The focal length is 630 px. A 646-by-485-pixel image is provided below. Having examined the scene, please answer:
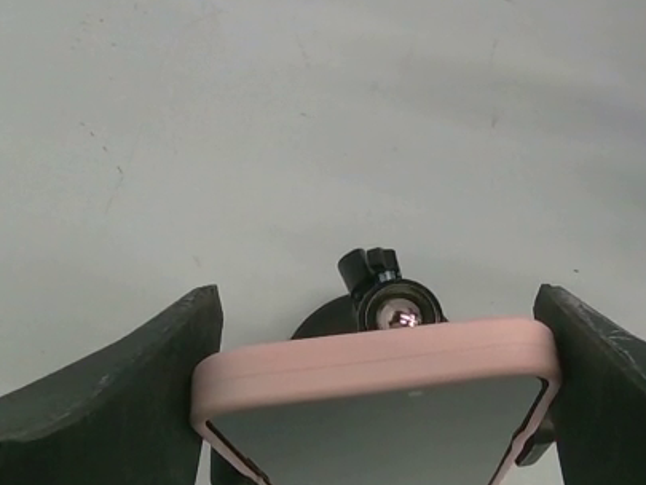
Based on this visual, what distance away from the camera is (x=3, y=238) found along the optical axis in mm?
418

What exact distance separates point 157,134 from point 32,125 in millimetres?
87

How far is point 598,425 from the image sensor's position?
0.333ft

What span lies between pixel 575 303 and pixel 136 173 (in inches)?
13.82

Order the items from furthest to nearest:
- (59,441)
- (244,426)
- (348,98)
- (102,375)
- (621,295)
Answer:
(348,98) → (621,295) → (244,426) → (102,375) → (59,441)

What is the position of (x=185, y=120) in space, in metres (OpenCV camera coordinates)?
(-0.093, -0.084, 0.435)

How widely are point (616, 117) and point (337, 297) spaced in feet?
0.748

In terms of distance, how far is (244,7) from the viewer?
18.26 inches

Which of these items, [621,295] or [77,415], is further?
[621,295]

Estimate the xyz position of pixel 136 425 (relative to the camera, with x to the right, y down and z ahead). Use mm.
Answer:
(-27, 27, 97)

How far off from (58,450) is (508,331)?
0.079 m

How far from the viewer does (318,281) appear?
0.388 metres

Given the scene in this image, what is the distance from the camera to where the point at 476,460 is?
0.174 meters

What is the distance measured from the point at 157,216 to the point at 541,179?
251 millimetres

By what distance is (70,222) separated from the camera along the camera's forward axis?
1.371 ft

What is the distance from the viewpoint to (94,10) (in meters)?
0.474

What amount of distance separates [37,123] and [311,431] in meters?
0.383

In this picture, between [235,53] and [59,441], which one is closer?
[59,441]

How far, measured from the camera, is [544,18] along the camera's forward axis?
0.438 m

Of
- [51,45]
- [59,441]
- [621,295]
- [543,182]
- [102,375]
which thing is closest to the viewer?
[59,441]

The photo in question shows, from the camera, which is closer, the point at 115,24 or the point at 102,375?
the point at 102,375

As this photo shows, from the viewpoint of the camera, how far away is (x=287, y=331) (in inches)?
14.95

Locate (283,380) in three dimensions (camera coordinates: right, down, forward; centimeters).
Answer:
(-0.7, 2.6, 11.9)
